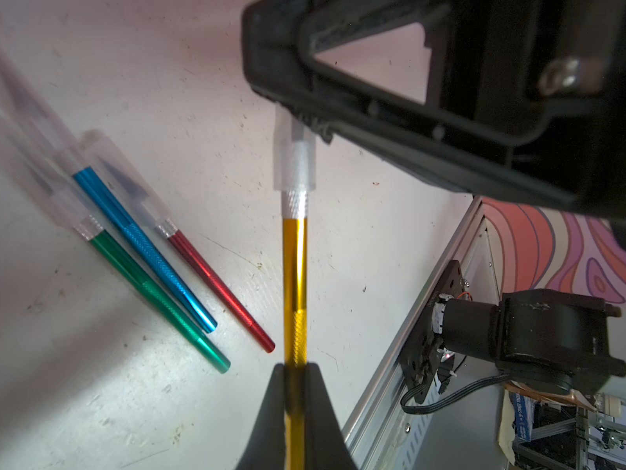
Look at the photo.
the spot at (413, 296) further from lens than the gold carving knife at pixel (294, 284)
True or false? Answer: true
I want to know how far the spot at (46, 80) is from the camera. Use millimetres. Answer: 96 mm
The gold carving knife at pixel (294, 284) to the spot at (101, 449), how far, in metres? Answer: 0.117 m
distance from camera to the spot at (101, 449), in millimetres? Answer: 108 mm
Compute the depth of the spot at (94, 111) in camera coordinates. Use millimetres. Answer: 107 mm
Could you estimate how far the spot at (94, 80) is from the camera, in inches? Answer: 4.2 in
